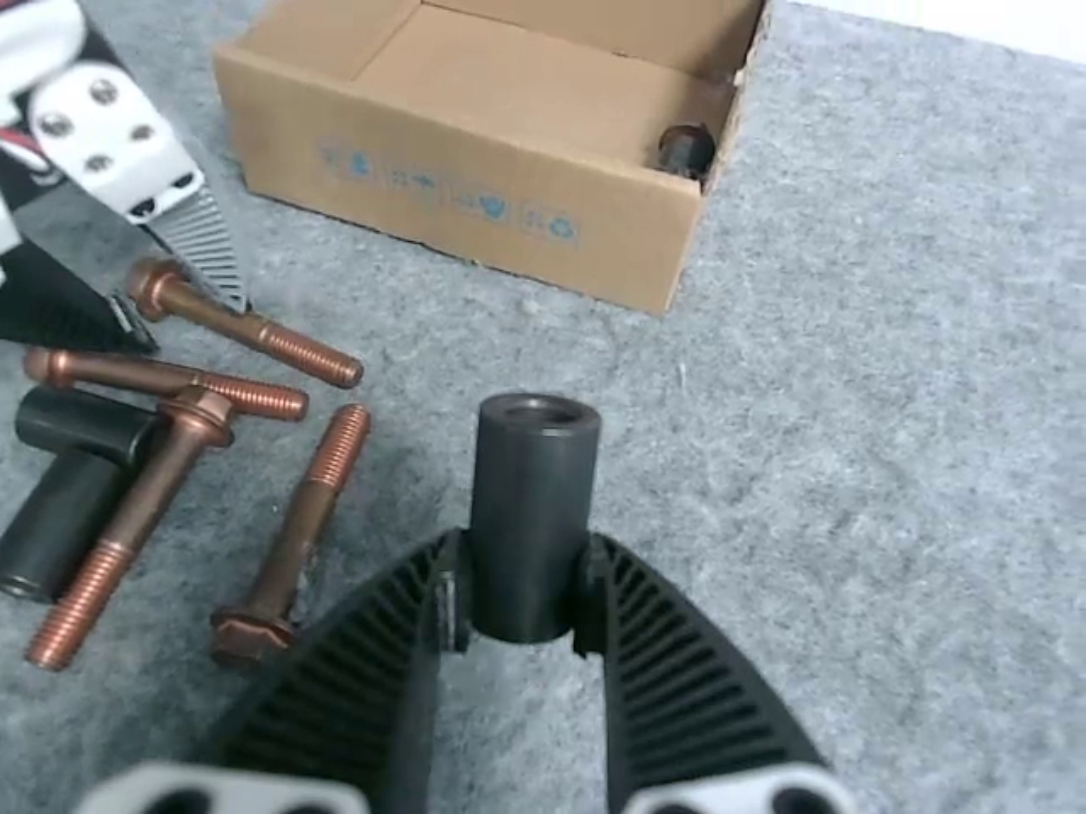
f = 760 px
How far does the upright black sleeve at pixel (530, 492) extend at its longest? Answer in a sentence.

Lengthwise, the upright black sleeve at pixel (530, 492) comes in at around 41 millimeters.

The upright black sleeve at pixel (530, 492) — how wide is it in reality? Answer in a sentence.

From the image, the width of the upright black sleeve at pixel (530, 492) is estimated at 19 millimeters.

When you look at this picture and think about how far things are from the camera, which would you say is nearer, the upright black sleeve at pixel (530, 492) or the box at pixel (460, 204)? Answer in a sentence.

Between the box at pixel (460, 204) and the upright black sleeve at pixel (530, 492), the nearer to the camera turns out to be the upright black sleeve.

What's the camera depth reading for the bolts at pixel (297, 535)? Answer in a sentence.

Measured from the camera, the bolts at pixel (297, 535) is 186 millimeters away.

